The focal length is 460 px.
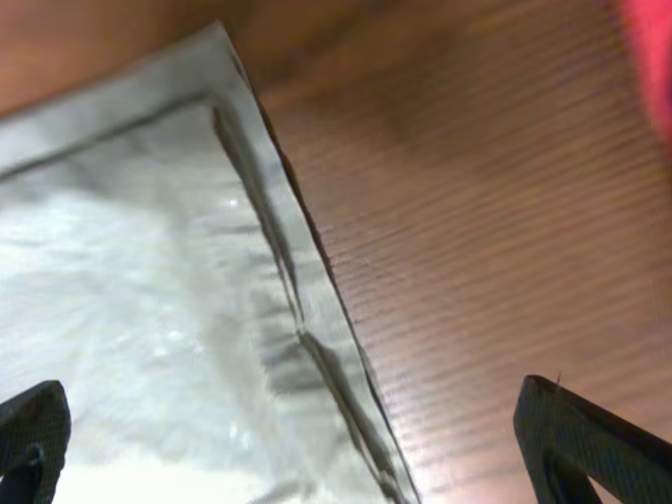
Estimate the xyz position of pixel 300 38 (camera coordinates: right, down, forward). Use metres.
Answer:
(-0.011, -0.065, 0.136)

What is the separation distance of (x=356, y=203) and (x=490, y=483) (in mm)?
128

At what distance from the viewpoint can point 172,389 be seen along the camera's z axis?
0.166 metres

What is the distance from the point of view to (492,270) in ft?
0.534

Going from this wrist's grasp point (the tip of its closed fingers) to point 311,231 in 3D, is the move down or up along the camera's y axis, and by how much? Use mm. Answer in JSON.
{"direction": "up", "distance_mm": 41}

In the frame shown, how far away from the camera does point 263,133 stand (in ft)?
0.469

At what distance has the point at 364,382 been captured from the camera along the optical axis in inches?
6.76

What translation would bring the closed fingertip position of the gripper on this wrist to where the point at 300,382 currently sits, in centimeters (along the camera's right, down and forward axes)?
(-0.3, 1.4, 7.5)

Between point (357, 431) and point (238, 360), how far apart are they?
55 millimetres

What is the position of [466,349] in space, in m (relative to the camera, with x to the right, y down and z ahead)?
(0.047, 0.035, 0.171)

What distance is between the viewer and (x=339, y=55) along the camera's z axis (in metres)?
0.139

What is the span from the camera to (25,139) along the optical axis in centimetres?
13.6

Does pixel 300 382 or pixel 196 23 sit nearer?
pixel 196 23

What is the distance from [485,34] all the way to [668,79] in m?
0.054

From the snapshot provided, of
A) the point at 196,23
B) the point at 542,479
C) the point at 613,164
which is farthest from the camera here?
the point at 613,164

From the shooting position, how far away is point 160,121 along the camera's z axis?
139 millimetres

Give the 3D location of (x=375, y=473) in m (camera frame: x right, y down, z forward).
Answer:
(0.015, 0.089, 0.184)

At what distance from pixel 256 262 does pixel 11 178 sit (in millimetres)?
86

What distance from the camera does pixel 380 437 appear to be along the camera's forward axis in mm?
179

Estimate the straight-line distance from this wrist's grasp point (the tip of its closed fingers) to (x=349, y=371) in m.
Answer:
0.077

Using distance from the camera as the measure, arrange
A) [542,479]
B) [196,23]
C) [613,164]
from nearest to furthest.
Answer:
1. [542,479]
2. [196,23]
3. [613,164]

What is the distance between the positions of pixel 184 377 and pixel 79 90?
10.5cm

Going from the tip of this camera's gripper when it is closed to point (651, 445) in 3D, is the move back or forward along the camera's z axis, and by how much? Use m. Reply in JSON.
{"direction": "back", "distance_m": 0.023}

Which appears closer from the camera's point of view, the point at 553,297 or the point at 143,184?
the point at 143,184

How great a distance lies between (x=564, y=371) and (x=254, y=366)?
115 mm

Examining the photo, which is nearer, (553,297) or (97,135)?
(97,135)

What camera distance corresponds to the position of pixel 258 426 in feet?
0.569
